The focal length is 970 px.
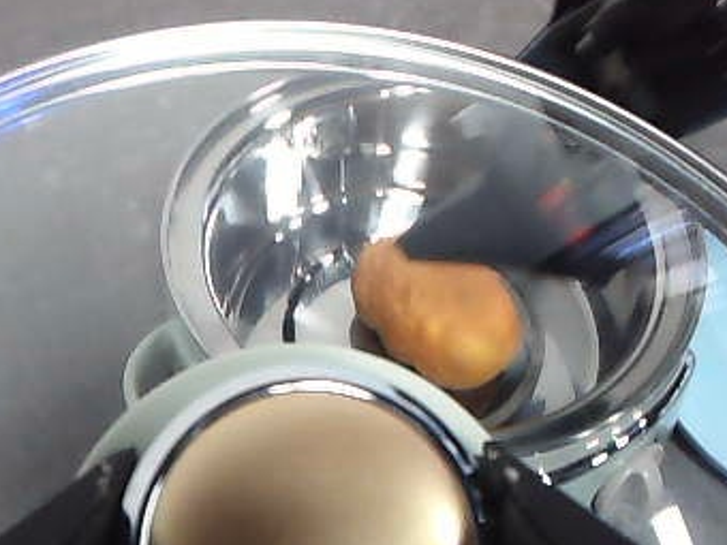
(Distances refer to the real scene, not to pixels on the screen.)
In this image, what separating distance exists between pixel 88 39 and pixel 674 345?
0.496 m

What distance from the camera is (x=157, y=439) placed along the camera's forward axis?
0.114 m

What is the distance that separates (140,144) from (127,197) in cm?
5.2

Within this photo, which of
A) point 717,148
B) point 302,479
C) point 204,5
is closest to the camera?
point 302,479

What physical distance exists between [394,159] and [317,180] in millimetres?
39

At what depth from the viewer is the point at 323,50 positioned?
0.214m

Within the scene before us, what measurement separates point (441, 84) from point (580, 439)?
202 millimetres

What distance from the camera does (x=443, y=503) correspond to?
107mm

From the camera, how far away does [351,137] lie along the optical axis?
0.433 meters

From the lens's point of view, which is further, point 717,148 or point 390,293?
point 717,148

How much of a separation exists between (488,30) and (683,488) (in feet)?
1.207

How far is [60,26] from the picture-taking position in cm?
72.5

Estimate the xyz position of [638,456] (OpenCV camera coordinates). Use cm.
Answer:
(11.2, 7.5, 40.5)

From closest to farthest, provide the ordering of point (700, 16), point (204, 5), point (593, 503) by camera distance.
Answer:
point (700, 16)
point (593, 503)
point (204, 5)

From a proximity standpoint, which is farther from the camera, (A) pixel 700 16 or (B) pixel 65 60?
(A) pixel 700 16

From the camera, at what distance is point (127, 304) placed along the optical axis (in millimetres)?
553

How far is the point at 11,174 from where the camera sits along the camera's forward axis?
0.618 m

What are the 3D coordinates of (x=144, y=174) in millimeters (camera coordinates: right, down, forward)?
(-142, -64, 621)

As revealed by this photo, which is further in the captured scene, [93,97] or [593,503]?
[593,503]

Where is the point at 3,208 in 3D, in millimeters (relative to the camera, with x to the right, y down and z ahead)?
(-226, -40, 599)

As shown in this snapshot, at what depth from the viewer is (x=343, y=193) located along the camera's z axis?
45.3 cm

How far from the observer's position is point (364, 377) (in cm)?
11.4

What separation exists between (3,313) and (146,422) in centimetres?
46.1
